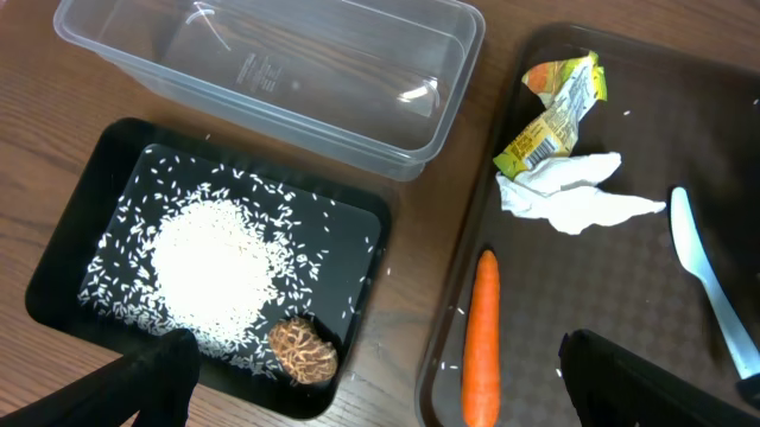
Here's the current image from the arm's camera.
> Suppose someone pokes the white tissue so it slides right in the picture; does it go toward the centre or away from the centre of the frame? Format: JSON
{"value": "away from the centre"}
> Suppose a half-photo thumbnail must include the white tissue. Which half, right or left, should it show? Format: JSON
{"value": "right"}
